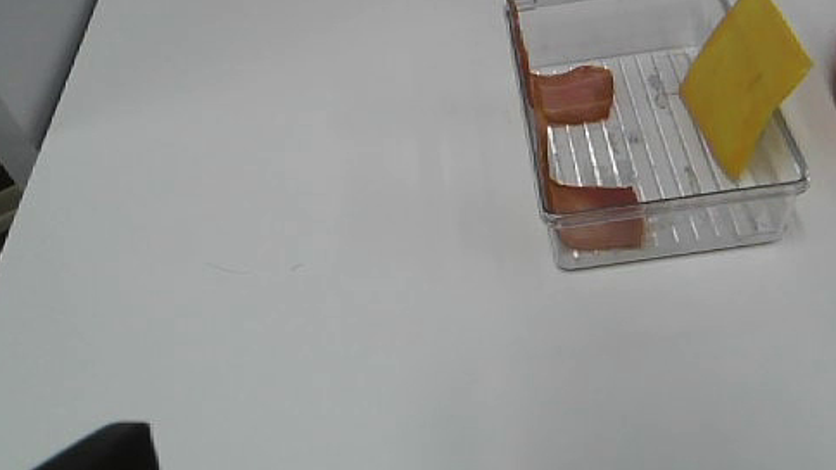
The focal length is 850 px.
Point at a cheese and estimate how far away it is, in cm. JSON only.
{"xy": [753, 61], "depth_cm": 46.7}
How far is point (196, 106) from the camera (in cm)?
57.2
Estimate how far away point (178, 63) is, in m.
0.605
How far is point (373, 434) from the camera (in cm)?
40.2
